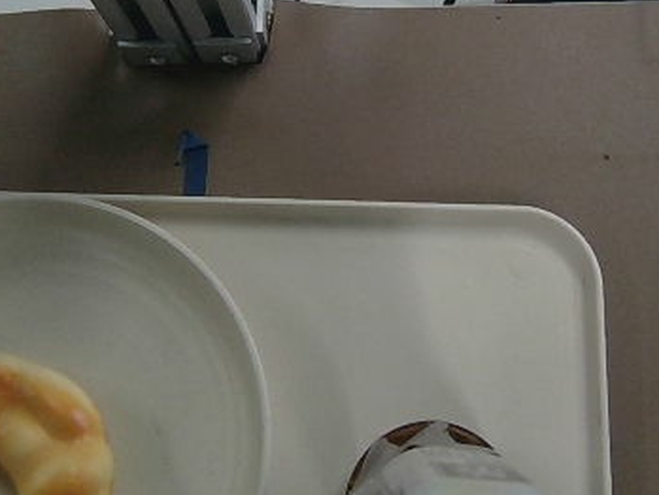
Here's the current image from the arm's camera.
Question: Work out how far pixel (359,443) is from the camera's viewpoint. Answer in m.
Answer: Roughly 0.364 m from the viewpoint.

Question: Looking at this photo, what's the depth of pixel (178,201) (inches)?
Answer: About 15.1 in.

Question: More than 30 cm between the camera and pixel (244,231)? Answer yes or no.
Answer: Yes.

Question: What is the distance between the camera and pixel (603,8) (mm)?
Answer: Depth: 400 mm.

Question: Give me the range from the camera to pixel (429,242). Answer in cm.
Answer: Pixel (429,242) sits about 38.0 cm away.

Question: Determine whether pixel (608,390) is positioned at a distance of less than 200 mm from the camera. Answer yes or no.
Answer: No.

